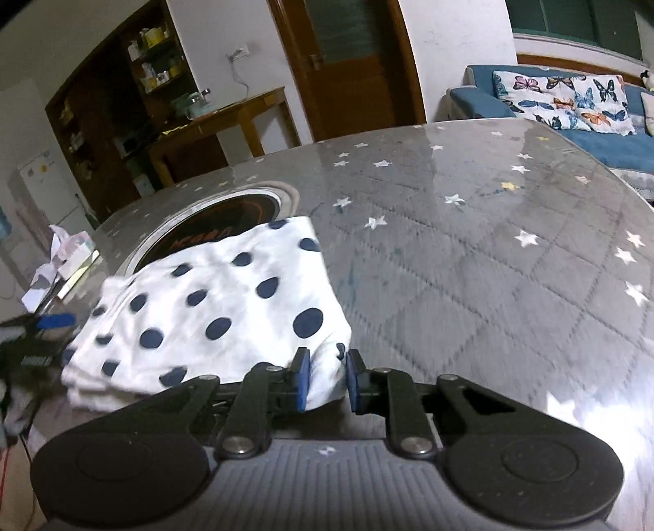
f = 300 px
<question>Which has the lower depth value, the table @ (490, 261) or pixel (238, 29)?</question>
<answer>table @ (490, 261)</answer>
<question>In three-dimensional space, how far apart are pixel (238, 29) and the table @ (490, 261)? Report lengths in inches. Number only.</question>
<answer>96.6</answer>
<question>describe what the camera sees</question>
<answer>A black gripper is at a white cloth with dark polka dots on a grey, star-patterned surface, with a blue sofa, a door and wooden furniture behind.</answer>
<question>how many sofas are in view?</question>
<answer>Just one</answer>
<question>What is the distance between the camera and pixel (482, 79)? Report lengths in inches. Number only.</question>
<answer>56.7</answer>
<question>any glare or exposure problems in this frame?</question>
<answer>Yes, there's a bright glare patch on the grey surface at the lower right.</answer>
<question>How far is pixel (527, 202) from where the picture was taken? Report lengths in inches. Number only.</question>
<answer>9.7</answer>
